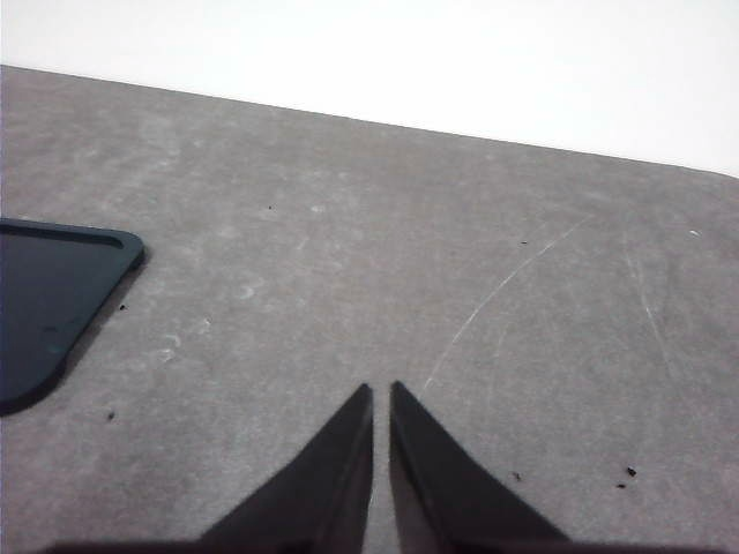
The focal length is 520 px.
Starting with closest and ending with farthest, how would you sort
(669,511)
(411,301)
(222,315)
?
(669,511), (222,315), (411,301)

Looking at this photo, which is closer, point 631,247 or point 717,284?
point 717,284

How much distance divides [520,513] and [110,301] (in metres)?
0.305

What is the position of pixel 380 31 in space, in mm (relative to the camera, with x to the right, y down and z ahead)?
(2, -302, 647)

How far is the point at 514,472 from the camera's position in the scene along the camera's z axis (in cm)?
25.7

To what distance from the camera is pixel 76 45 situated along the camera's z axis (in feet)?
2.171

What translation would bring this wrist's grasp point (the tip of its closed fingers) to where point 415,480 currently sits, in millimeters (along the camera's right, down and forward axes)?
(5, 4, -38)

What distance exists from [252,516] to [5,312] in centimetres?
29.0

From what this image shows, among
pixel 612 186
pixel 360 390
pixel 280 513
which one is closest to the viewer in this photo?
pixel 280 513

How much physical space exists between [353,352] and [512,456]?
105 millimetres

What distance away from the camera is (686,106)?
27.04 inches

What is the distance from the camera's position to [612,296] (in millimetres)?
413

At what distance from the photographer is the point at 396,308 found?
0.357m

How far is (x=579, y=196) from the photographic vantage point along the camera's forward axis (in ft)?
1.923

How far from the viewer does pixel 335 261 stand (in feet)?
1.297

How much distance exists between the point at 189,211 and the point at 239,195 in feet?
0.170

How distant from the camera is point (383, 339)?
12.88 inches

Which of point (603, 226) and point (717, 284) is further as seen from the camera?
point (603, 226)

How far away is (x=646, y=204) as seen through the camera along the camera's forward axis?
0.596 m

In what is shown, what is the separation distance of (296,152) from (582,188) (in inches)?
13.07

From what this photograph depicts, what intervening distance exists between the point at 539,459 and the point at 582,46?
0.567m

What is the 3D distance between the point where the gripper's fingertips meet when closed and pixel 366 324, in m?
0.214

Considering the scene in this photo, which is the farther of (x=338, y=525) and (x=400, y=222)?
(x=400, y=222)

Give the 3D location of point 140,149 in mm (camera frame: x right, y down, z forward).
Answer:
(-234, -124, 514)

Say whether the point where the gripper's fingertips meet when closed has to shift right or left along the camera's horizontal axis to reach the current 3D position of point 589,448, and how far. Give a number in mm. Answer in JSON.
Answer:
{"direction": "right", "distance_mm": 111}

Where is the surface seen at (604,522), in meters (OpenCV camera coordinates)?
(0.104, 0.114, 0.241)

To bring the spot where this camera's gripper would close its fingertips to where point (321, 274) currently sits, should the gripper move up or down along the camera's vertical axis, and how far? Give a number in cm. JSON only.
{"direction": "up", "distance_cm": 3.1}
